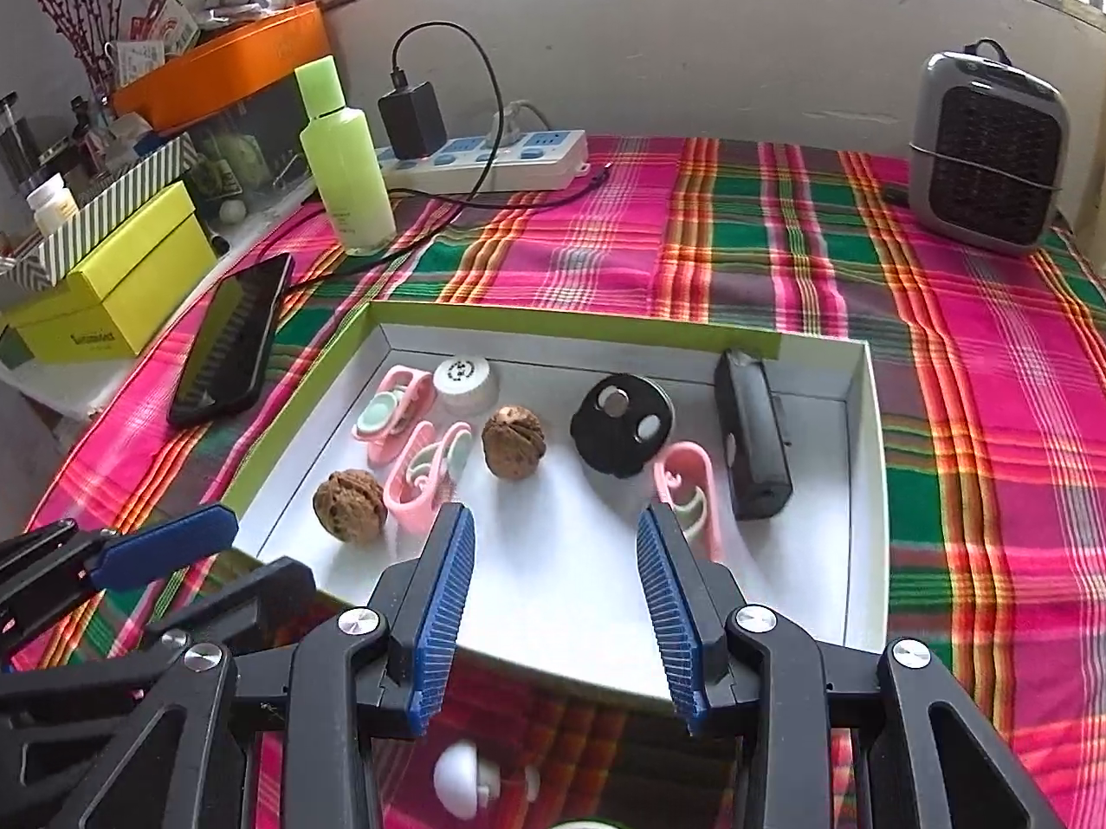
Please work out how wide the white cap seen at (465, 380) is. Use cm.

2.7

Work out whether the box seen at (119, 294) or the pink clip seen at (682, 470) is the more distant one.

box

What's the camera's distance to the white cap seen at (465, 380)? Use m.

0.235

